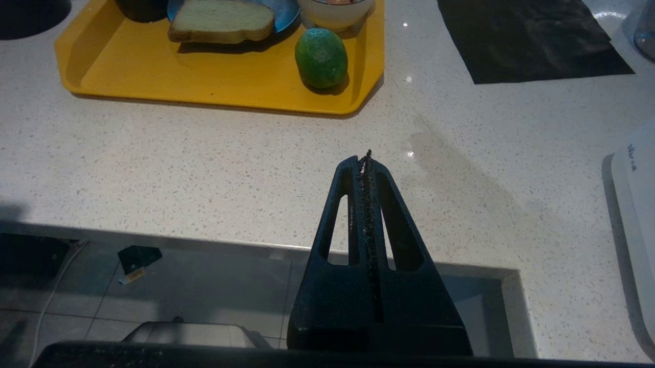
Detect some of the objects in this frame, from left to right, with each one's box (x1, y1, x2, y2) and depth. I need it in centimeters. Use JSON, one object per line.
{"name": "yellow tray", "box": [55, 0, 384, 114], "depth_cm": 46.0}
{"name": "bread slice", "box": [168, 0, 274, 44], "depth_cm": 43.9}
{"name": "green lime", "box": [295, 28, 347, 89], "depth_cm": 37.1}
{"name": "black cloth", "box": [438, 0, 634, 84], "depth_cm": 50.4}
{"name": "white appliance", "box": [612, 120, 655, 342], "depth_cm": 33.5}

